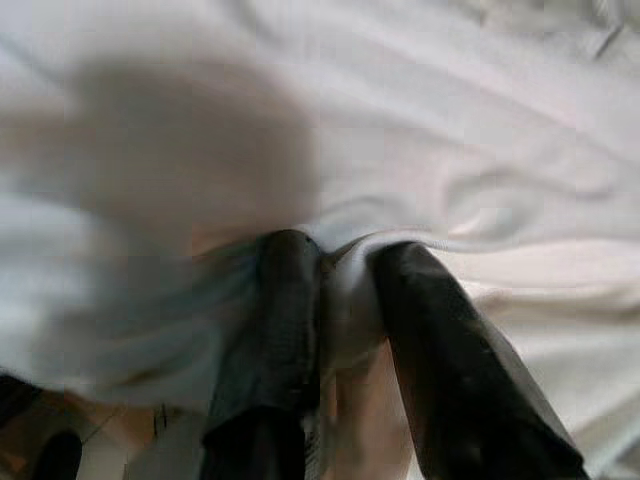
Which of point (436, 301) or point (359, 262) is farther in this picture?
point (359, 262)

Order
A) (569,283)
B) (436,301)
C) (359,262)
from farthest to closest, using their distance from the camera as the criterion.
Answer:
(569,283)
(359,262)
(436,301)

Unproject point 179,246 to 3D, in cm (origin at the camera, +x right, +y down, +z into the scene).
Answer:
(-2.9, 0.3, 8.5)

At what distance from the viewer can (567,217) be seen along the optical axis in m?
0.111

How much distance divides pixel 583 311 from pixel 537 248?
0.025 meters

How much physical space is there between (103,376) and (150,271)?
23 millimetres

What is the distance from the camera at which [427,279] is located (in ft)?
0.241

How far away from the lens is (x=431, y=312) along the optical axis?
0.065 metres

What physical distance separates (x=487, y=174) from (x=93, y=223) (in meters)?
0.092

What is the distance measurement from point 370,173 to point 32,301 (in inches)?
2.85

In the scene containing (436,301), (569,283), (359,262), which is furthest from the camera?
(569,283)

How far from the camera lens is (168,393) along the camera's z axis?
0.088m

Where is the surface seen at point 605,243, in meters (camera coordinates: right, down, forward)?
(0.081, 0.003, 0.114)

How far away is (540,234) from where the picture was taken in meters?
0.109

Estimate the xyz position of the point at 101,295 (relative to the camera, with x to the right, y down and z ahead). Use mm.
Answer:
(-44, 12, 81)

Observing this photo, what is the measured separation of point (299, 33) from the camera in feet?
0.257

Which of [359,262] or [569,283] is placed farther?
[569,283]

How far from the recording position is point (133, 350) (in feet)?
0.277

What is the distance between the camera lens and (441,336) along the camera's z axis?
61 millimetres

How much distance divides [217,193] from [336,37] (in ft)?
0.130

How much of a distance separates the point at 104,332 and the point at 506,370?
0.246 feet

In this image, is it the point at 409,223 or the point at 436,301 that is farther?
the point at 409,223

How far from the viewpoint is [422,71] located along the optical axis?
0.305ft
